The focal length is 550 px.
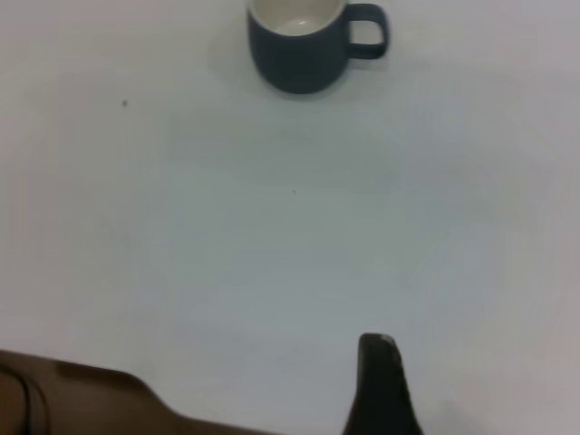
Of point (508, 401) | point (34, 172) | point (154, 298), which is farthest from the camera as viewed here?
point (34, 172)

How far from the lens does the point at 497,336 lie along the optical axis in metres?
0.432

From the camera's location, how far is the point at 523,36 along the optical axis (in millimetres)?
508

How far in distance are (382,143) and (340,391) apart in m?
0.214

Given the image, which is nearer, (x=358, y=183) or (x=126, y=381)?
(x=126, y=381)

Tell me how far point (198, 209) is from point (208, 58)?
0.152 metres

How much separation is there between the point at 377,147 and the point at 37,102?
0.321 m

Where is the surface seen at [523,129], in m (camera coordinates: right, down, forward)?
(0.206, -0.081, 0.481)

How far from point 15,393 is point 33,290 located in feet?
0.274

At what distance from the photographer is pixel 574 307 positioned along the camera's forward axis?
435 millimetres

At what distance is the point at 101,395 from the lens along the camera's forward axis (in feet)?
1.445

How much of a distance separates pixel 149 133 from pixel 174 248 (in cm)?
11.4

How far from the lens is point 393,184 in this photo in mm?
475

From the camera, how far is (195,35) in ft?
1.757

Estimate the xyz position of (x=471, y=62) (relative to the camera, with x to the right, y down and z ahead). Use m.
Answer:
(0.169, -0.145, 0.504)

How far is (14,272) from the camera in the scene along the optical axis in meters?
0.476

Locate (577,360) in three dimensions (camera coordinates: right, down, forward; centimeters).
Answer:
(22.3, 10.5, 42.3)

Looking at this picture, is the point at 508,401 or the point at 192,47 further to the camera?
the point at 192,47

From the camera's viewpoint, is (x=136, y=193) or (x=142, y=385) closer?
(x=142, y=385)

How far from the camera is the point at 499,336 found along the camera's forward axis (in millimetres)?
432

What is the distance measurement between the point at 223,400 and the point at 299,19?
1.164ft

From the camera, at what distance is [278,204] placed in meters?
0.477

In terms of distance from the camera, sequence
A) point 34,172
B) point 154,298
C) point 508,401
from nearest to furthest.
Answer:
point 508,401, point 154,298, point 34,172
